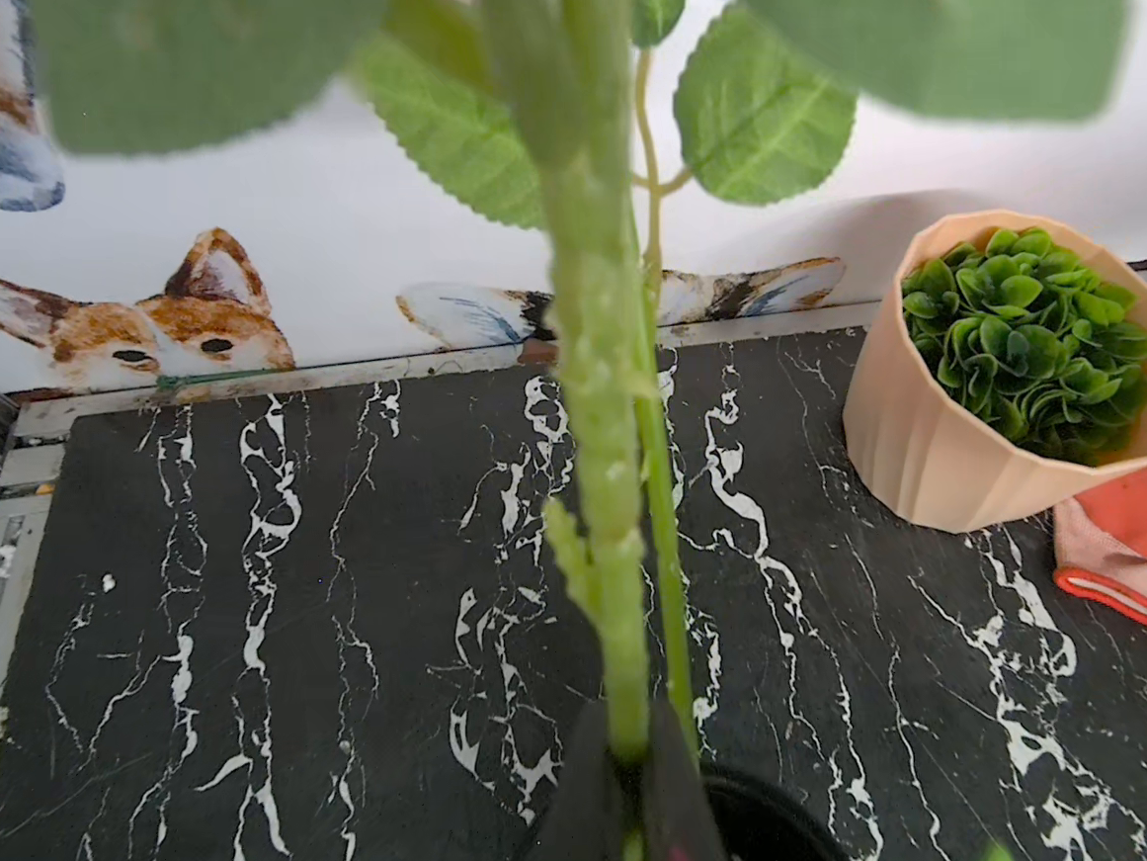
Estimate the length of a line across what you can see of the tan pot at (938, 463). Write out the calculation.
True size ≈ 13.6 cm
Edges: (942, 220), (1060, 500)
Size in the image = √((1060 - 942)² + (500 - 220)²) = 304 px
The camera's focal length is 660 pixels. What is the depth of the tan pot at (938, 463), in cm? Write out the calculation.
Depth = focal length · true size / size in the image = 660 · 13.6 / 304 = 29.5 cm
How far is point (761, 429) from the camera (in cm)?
40.2
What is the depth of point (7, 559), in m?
0.351
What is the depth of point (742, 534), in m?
0.369
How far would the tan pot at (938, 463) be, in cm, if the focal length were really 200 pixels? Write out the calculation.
Depth = focal length · true size / size in the image = 200 · 13.6 / 304 = 8.9 cm
